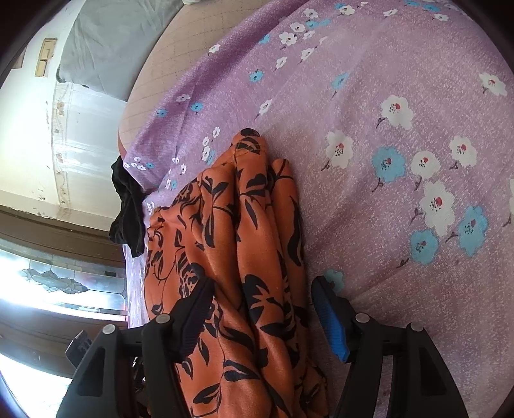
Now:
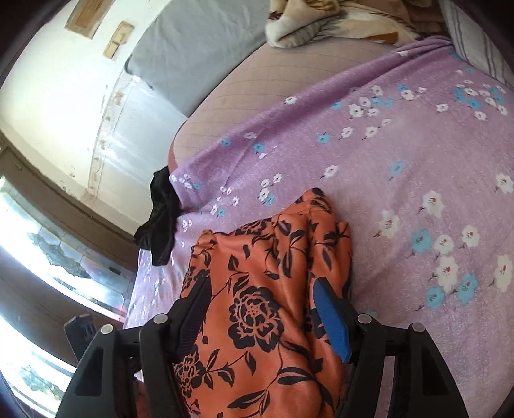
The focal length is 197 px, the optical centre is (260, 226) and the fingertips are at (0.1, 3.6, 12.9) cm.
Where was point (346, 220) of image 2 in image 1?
[285, 156]
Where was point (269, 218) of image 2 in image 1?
[195, 178]
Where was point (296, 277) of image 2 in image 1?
[221, 244]
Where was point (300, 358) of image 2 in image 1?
[238, 348]
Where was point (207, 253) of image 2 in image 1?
[158, 233]
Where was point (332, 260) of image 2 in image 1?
[256, 213]
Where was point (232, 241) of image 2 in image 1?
[169, 214]
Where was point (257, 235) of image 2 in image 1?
[185, 202]
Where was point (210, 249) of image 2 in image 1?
[161, 227]
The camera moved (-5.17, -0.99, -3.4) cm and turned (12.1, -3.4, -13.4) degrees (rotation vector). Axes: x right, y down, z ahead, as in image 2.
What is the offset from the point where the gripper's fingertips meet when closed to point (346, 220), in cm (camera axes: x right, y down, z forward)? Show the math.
Same point in image 1: (285, 156)
Lens distortion: too large to triangulate
Depth ≈ 19.5 cm
Right of the camera ≈ 9.2 cm
Down from the camera ≈ -0.6 cm
From the fingertips = (right, down, depth) - fingertips = (9.2, -0.6, 19.5) - (0.1, 3.6, 12.9) = (9.1, -4.2, 6.6) cm
Between the fingers? no
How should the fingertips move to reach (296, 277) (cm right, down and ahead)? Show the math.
Same point in image 1: (221, 244)
Lens distortion: small
With the camera's turn undone = (221, 244) rotated by (-12.1, 3.4, 13.4) degrees = (224, 278)
Parallax in x = 224 - 296 = -72 px
Pixels from centre = 224 - 260 = -36 px
Depth = (focal length × move right - pixels from centre × move ahead) / parallax = (197 × (-5.17) - (-36) × (-3.4)) / (-72) = (-1018.49 - 122.4) / (-72) = -1140.89 / (-72) = 15.8 cm
Right of the camera ≈ 3.0 cm
Down from the camera ≈ 4.3 cm
From the fingertips = (right, down, depth) - fingertips = (3.0, 4.3, 15.8) - (0.1, 3.6, 12.9) = (2.9, 0.7, 2.9) cm
Between the fingers? no
